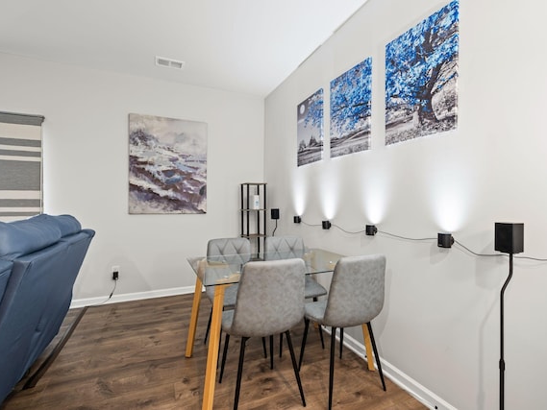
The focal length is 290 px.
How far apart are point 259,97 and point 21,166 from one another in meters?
3.27

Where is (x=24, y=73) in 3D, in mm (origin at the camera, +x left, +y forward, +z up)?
(2967, 3529, 1574)

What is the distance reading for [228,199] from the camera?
4525 mm

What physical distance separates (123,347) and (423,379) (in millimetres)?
2504

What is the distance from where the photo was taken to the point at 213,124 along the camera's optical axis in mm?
4442

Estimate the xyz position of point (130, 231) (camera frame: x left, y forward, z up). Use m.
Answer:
(1.95, 3.99, -0.37)

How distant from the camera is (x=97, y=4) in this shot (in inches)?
101

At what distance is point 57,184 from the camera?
12.0 feet

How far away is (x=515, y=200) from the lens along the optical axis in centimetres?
143

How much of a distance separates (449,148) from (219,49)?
2.70 m

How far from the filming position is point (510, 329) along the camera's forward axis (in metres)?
1.44

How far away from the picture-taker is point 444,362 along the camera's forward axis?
1.78 m

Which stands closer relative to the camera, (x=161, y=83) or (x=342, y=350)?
(x=342, y=350)

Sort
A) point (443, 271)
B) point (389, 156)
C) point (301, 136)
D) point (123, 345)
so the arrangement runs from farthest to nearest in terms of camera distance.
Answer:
point (301, 136) > point (123, 345) > point (389, 156) > point (443, 271)

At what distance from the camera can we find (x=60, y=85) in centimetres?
367

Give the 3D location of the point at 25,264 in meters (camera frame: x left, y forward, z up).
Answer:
(1.09, 1.30, -0.26)

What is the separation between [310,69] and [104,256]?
140 inches

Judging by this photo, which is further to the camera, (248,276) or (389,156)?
(389,156)

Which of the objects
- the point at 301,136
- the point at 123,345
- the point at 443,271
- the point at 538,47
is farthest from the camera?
the point at 301,136

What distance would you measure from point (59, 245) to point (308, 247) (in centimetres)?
238

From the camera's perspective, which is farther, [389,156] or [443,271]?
[389,156]

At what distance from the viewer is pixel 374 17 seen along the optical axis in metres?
2.37

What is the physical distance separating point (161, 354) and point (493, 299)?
252 centimetres
